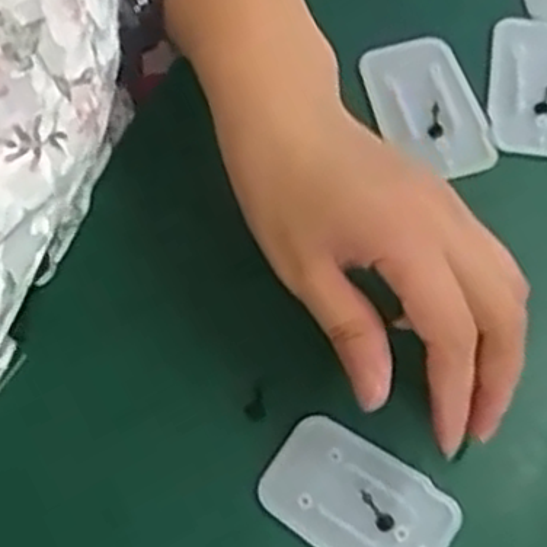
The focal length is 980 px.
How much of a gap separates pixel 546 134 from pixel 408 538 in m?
0.18

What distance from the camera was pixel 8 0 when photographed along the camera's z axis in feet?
0.82

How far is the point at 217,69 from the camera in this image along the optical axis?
35.7cm

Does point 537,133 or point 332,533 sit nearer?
point 332,533

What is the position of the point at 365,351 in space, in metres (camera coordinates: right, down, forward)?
(0.031, 0.027, 0.338)

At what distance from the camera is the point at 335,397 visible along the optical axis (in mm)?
384

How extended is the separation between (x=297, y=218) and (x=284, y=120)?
0.112 feet

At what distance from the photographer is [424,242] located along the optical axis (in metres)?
0.33

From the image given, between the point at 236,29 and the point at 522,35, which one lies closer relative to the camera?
the point at 236,29

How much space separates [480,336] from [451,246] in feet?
0.11

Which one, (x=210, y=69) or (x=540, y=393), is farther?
(x=540, y=393)

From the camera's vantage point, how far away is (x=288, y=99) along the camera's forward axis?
343 millimetres

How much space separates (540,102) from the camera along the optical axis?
440 millimetres

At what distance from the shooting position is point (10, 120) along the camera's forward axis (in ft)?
0.85

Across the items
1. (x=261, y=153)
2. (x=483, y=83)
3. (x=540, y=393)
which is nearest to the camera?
(x=261, y=153)

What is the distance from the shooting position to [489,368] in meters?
0.34

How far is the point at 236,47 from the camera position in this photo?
1.161ft

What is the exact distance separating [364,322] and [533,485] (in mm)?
103

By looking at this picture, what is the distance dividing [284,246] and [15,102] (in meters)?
0.12

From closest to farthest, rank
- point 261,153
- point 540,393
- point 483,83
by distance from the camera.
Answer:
point 261,153
point 540,393
point 483,83

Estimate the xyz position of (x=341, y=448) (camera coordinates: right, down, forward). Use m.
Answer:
(0.026, 0.067, 0.378)

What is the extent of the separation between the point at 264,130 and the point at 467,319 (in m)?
0.09

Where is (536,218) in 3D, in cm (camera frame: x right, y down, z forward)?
(11.1, -2.3, 42.4)
